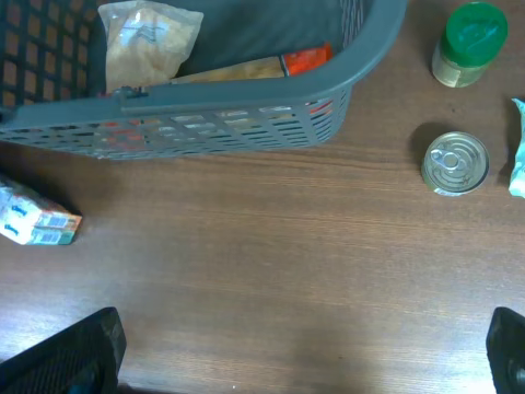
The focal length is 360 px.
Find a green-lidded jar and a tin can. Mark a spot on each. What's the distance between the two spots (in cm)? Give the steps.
Green-lidded jar: pixel (470, 43), depth ≈ 39.0 cm
Tin can: pixel (456, 162), depth ≈ 42.9 cm
Gap in the image plane ≈ 12.9 cm
Depth gap = 42.9 − 39.0 = 3.9 cm
Total distance = √(gap in the image plane² + depth gap²) = √(12.9² + 3.9²) = 13.5 cm
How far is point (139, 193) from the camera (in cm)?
51.2
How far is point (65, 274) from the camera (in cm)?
51.2
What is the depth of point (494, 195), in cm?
44.8
